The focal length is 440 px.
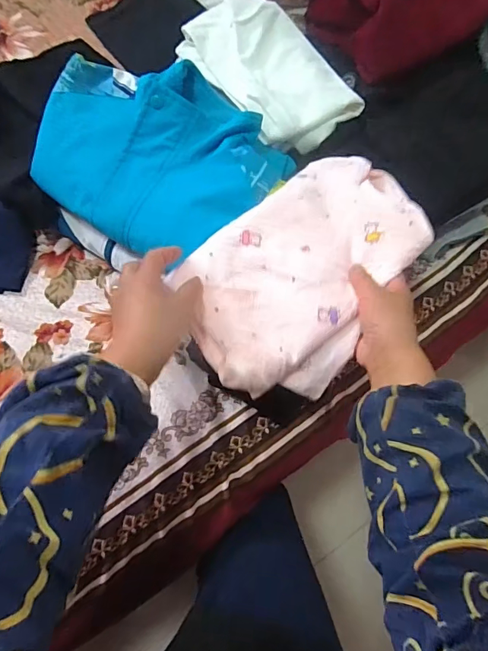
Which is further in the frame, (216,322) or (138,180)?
(138,180)

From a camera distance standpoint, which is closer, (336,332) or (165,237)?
(336,332)

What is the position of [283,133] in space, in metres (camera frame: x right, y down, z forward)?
(0.052, -0.253, 0.583)

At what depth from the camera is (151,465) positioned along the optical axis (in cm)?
50.9

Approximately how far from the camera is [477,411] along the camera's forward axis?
113.8 cm

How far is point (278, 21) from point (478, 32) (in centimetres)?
34.6

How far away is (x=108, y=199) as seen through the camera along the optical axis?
0.528 m

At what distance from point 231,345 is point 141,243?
17.0cm

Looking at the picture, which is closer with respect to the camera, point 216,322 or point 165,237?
point 216,322

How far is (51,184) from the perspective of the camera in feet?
1.841

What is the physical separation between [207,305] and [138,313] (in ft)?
0.292

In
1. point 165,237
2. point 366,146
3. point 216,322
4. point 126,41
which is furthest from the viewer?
point 126,41

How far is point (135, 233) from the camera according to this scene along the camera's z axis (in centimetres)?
50.8

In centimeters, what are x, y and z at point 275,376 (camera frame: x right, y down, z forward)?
(3.1, 5.0, 43.0)

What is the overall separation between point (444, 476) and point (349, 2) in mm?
647

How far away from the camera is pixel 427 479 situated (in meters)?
0.331

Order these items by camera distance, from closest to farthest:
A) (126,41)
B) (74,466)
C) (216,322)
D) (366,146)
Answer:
(74,466) → (216,322) → (366,146) → (126,41)

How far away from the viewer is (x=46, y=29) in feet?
2.653

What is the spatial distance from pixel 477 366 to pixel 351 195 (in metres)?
0.844

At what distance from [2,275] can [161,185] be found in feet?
0.884

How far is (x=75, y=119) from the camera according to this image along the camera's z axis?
0.550m

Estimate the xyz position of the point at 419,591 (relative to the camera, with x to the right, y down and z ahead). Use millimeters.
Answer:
(119, 181, 300)

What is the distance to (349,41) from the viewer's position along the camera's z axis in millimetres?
660
